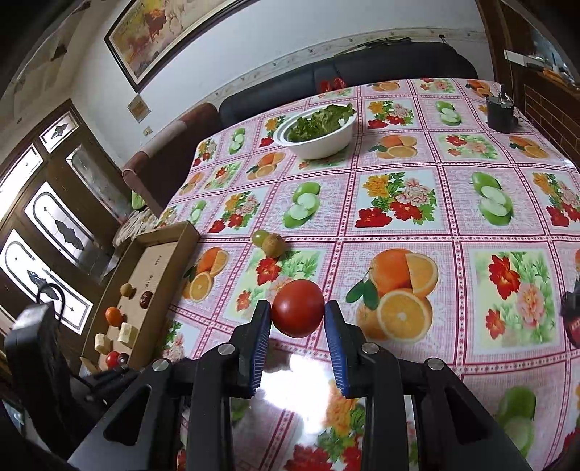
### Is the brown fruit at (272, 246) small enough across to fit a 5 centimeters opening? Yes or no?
Yes

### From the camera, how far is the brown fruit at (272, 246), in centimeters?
About 24.4 centimeters

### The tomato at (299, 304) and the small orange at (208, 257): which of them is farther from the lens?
The small orange

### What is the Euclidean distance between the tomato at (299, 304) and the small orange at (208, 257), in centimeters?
About 23.4 centimeters

